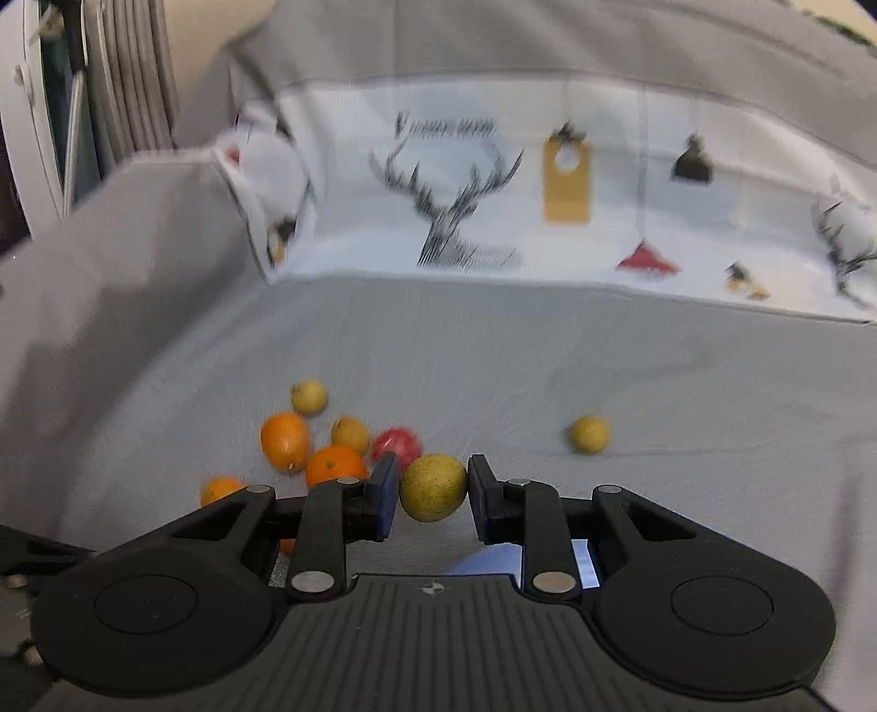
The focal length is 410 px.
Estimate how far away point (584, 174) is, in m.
0.448
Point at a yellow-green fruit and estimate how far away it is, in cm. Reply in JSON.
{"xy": [433, 480], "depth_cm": 13.1}
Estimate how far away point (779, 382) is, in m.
0.282
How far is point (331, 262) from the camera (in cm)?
48.3
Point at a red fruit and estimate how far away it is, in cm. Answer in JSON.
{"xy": [400, 441], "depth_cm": 25.2}
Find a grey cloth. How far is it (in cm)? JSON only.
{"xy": [147, 347], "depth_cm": 30.3}
